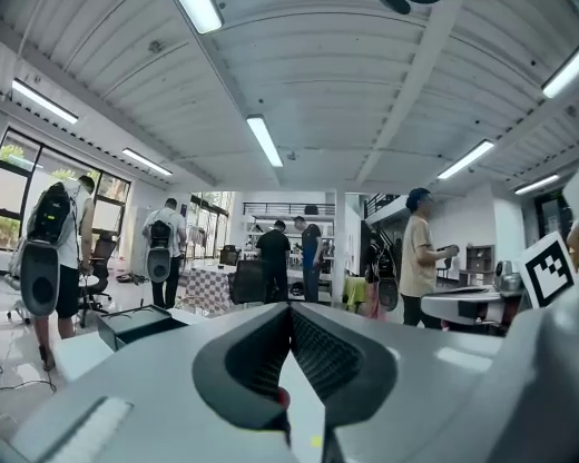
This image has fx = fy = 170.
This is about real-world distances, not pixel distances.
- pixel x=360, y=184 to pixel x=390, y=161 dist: 1.0 m
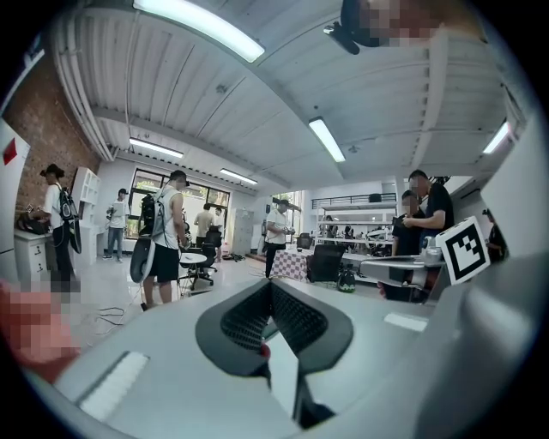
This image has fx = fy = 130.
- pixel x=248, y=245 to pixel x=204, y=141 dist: 4.0 m
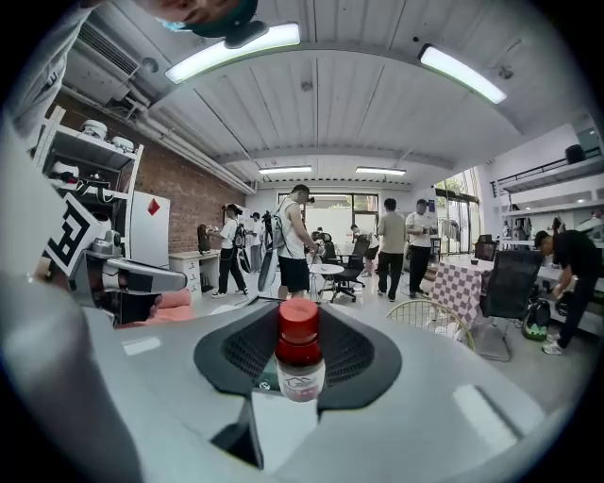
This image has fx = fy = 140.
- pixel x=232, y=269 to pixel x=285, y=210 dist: 1.7 m
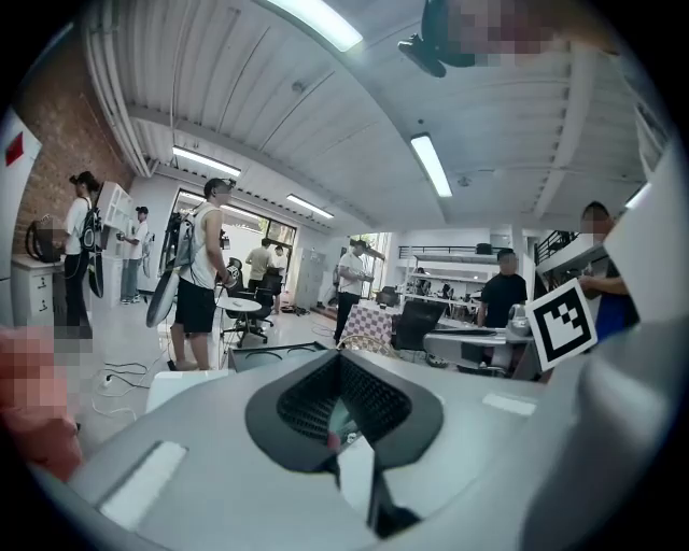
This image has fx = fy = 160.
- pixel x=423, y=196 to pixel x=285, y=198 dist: 3.3 m
